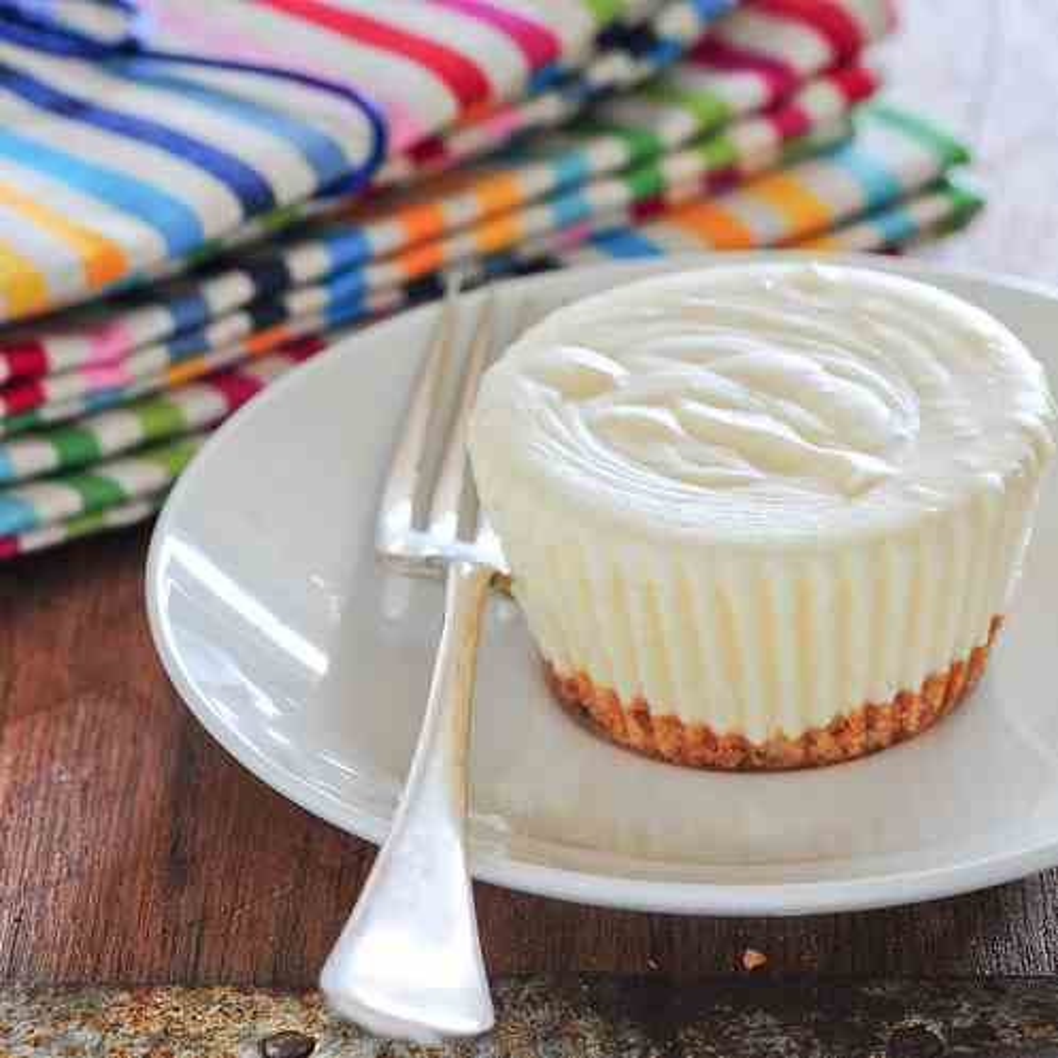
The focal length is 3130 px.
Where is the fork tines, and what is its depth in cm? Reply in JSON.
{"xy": [443, 435], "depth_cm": 47.3}
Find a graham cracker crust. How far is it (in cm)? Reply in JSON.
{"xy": [775, 750], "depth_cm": 41.8}
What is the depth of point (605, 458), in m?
0.414
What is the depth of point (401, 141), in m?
0.506
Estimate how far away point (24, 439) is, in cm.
48.5
